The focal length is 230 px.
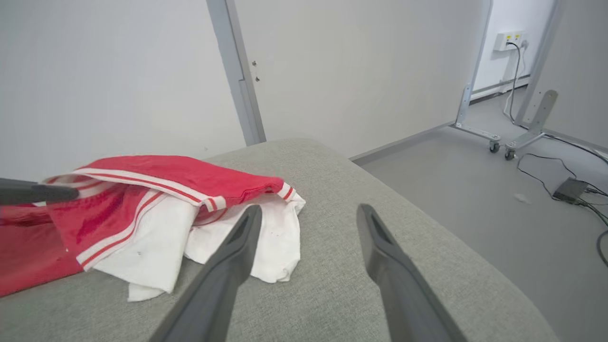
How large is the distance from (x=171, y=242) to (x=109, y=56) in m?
0.44

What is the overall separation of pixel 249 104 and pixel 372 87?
466mm

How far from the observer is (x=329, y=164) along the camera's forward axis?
357mm

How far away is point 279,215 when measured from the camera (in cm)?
26.5

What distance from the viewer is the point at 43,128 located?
0.43m

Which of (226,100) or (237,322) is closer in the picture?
(237,322)

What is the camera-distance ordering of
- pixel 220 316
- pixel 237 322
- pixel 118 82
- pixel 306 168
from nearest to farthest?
1. pixel 220 316
2. pixel 237 322
3. pixel 306 168
4. pixel 118 82

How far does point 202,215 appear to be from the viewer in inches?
10.34

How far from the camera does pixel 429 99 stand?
103.9cm

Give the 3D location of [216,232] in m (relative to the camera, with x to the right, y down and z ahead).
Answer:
(-0.093, 0.066, 0.251)

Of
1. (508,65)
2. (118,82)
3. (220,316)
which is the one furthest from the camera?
(508,65)

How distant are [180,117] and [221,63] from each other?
15.5 centimetres

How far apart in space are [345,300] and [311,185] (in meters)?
0.15

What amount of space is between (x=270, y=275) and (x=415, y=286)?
0.17 meters

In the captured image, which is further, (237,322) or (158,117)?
(158,117)

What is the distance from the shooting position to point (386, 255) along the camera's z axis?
7.9 centimetres

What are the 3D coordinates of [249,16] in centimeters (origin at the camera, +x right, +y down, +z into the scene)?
(-12.9, -37.4, 56.1)

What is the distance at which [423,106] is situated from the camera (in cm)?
104.2

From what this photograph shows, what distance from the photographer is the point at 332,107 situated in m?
0.80

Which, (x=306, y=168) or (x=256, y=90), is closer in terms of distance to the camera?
(x=306, y=168)

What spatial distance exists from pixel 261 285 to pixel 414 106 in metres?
1.03

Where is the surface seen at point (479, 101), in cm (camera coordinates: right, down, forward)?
(116.2, -45.4, 150.6)

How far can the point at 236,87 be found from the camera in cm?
59.6
